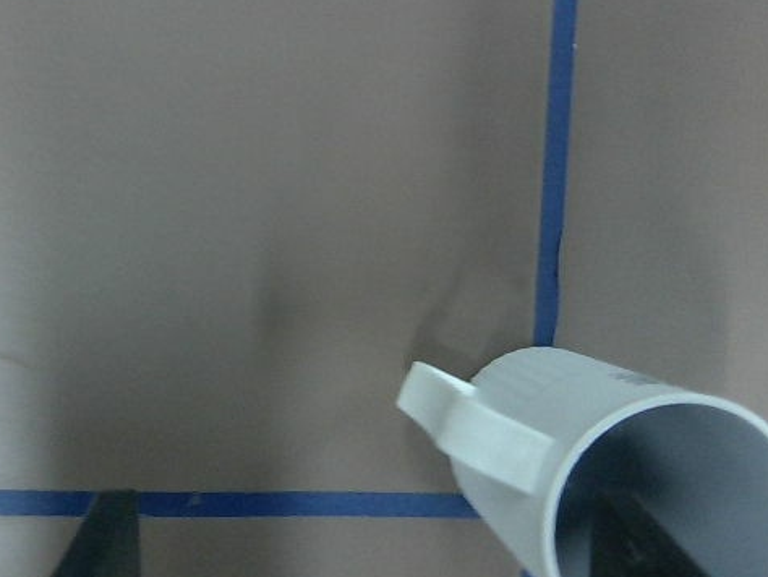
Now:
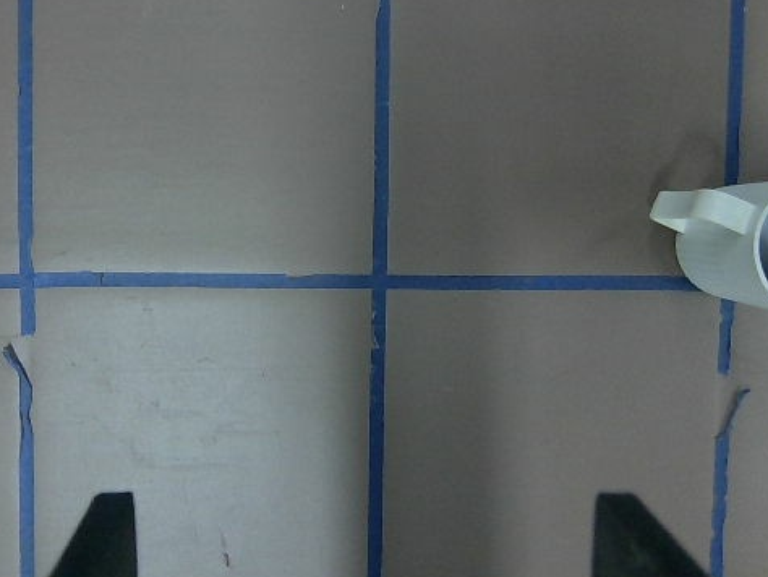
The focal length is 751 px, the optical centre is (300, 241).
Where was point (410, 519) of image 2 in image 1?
out of view
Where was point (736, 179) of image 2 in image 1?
[552, 333]
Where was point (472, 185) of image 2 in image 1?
[94, 330]
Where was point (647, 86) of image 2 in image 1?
[408, 167]
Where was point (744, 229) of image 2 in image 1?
[531, 483]
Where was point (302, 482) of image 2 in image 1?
out of view
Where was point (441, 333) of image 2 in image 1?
out of view
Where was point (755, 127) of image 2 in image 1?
[585, 243]
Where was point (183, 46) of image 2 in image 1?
out of view
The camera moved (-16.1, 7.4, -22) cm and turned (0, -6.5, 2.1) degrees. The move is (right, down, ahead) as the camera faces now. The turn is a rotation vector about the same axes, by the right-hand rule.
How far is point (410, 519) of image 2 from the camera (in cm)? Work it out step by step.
In image 1: out of view, so can't triangulate
Estimated depth: about 52.1 cm
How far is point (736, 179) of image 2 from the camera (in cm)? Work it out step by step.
In image 1: (552, 333)
Lens distortion: small
Without the rotation = (552, 333) rotated by (0, 6.5, -2.1) degrees = (654, 326)
Parallax in y = 326 - 179 = 147 px
Pixels from centre = 326 - 241 = 85 px
Depth = (focal length * move down - pixels from centre * move ahead) / parallax = (751 * 7.4 - 85 * (-22)) / 147 = (5557.4 - (-1870)) / 147 = 7427.4 / 147 = 50.5 cm
